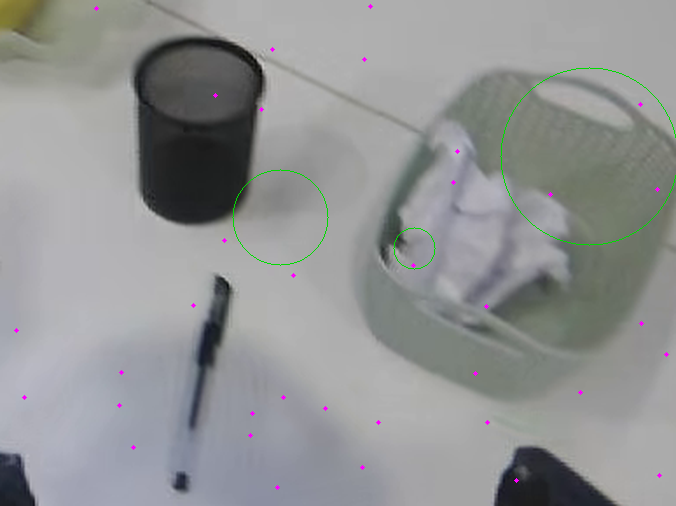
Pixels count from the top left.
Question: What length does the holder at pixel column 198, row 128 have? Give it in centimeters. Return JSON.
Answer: {"value_cm": 12.3}

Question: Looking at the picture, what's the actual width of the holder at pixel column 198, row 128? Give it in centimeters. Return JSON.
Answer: {"value_cm": 7.4}

